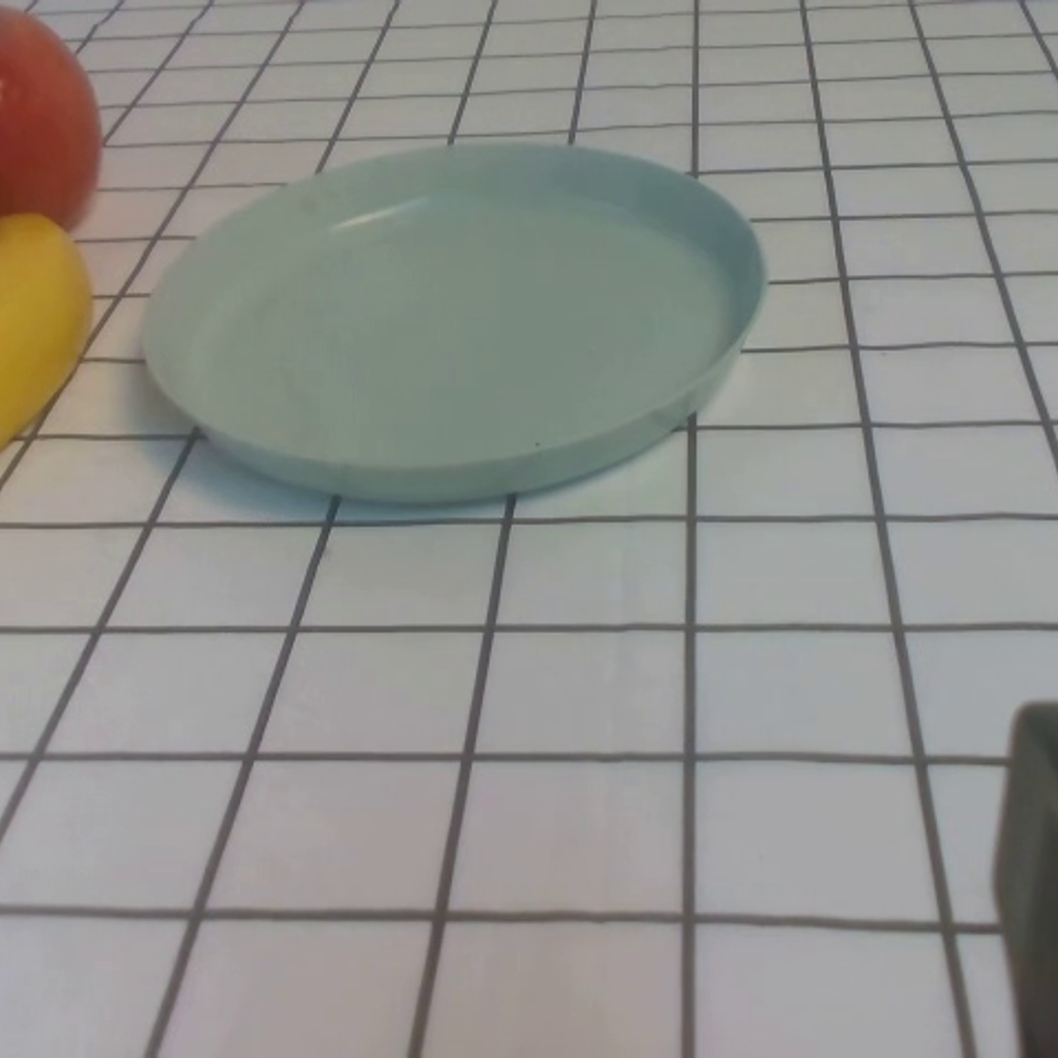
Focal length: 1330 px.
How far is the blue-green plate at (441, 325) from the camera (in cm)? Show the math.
Physical span: about 18.2 cm
Edge pixels: (151, 367), (764, 279)
Span in the image = sqrt((764 - 151)^2 + (367 - 279)^2) = 619 px
Depth = focal length * physical span / span in the image = 1330 * 18.2 / 619 = 39.1 cm
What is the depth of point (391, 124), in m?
0.540
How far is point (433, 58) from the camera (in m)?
0.590
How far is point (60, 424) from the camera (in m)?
0.393
